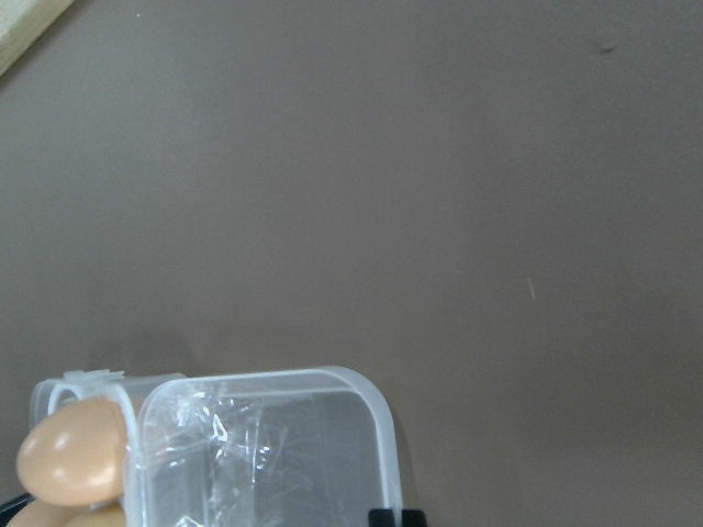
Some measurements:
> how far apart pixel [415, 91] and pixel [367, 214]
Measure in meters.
The Euclidean distance from pixel [415, 91] to pixel [367, 214] measures 0.047m.
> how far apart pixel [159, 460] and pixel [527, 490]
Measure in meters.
The Euclidean distance from pixel [159, 460] to pixel [527, 490] measures 0.145m.
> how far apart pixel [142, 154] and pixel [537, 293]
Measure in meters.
The Euclidean distance from pixel [142, 154] to pixel [537, 293] measures 0.212m.
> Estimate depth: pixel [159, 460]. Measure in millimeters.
Pixel [159, 460] is at a depth of 210mm.
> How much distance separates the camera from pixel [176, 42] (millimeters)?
Pixel [176, 42] appears at a camera distance of 252mm.
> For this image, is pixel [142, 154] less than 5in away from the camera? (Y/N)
N
